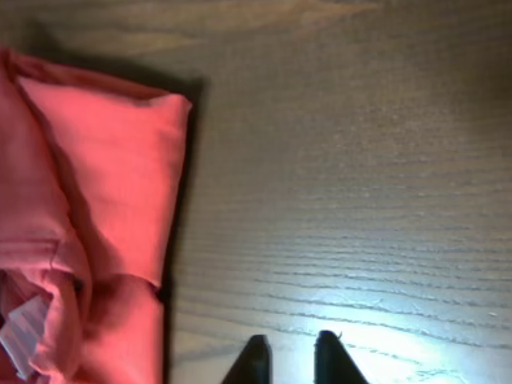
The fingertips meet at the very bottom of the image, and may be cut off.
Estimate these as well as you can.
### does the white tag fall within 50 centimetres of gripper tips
yes

